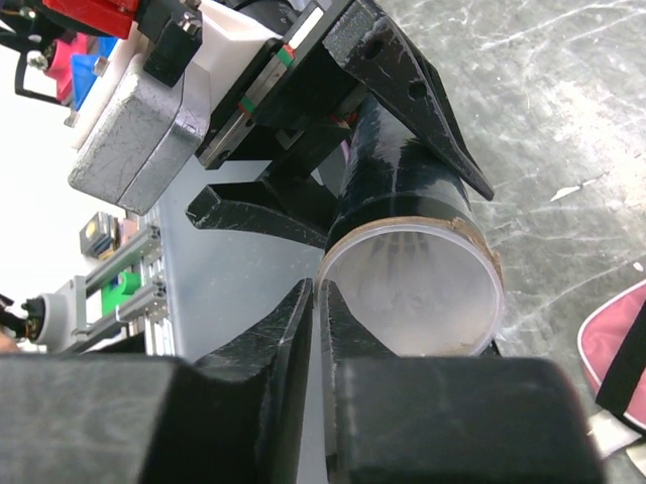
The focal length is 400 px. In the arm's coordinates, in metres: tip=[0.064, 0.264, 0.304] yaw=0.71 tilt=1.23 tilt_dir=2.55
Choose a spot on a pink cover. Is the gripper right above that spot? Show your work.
Pink cover: pixel (604, 330)
Spot straight below the gripper: (514, 324)
Offset right in the image ≈ 0.074 m
Offset up in the image ≈ -0.008 m
Image right, in the arm's axes = (cos(yaw), sin(yaw)) = (cos(0.71), sin(0.71)) = (0.758, 0.652)
Image up, in the arm's axes = (-sin(yaw), cos(yaw)) = (-0.652, 0.758)
Move = offset right × image right + offset up × image up = 0.074 × (0.758, 0.652) + (-0.008) × (-0.652, 0.758) = (0.061, 0.042) m
Target = tip + move = (0.064, 0.264) + (0.061, 0.042) = (0.125, 0.306) m
Length of the move = √(0.061² + 0.042²) = 0.074 m
Lined up (within 0.02 m)? 0.074 ≥ 0.02, so no
